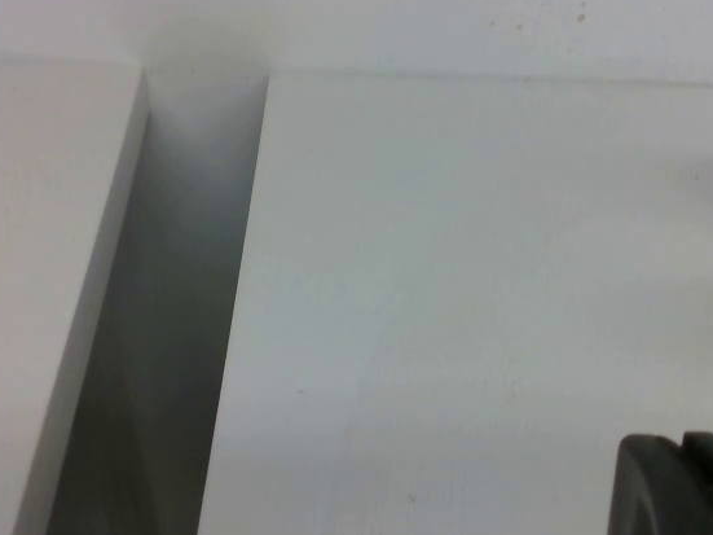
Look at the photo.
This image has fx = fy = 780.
Query: Point <479, 534> or point <689, 137>, farther from camera? Answer in a sentence.
Result: Point <689, 137> is deeper.
Query: Point <548, 44> or point <313, 222>, farther from camera? Answer in a sentence.
Result: Point <548, 44> is deeper.
Query: Point <360, 52> or point <144, 270>, farther from camera? Answer in a sentence.
Result: Point <144, 270> is deeper.
Query: How far is point <144, 270> to point <479, 534>? Answer in a sentence.
Result: It comes to 46.4 cm.
